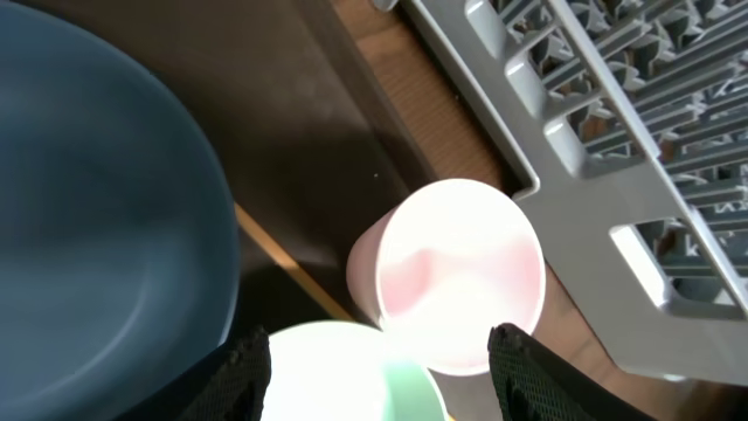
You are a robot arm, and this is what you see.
### how much do we translate the arm in the plane at right angles to the fingers to target the dishwasher rack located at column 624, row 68
I need it in centimetres. Use a full sentence.
You point straight at the dishwasher rack after moving 19.1 centimeters to the right and 4.3 centimeters up.

